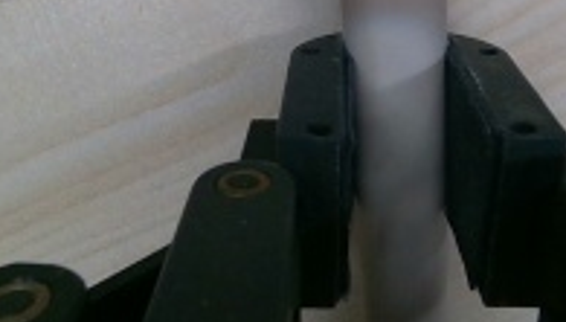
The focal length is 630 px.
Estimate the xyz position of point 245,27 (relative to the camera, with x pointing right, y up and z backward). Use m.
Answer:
(-0.007, 0.024, -0.112)

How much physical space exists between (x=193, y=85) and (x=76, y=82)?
21 millimetres

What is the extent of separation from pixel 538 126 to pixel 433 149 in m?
0.018

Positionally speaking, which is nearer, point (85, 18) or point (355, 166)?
point (355, 166)

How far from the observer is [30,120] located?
0.118 meters

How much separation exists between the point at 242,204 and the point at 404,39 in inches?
1.29

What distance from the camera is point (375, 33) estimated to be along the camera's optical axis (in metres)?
0.085

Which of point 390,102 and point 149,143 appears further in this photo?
point 149,143

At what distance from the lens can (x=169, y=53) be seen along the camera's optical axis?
114mm

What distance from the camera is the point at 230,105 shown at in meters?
0.114

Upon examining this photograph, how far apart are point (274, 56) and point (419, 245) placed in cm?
4.3

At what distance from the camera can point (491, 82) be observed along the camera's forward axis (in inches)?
3.20

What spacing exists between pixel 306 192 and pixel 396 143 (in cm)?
1.7

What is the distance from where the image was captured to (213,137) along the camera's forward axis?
0.376ft

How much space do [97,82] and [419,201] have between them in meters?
0.062

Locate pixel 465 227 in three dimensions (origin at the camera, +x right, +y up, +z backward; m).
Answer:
(0.025, -0.009, -0.084)

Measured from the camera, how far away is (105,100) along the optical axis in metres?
0.116

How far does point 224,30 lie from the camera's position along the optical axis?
0.369ft

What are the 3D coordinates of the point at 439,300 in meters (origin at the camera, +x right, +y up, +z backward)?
(0.023, -0.020, -0.093)

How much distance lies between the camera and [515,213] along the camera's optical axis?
7.6 centimetres
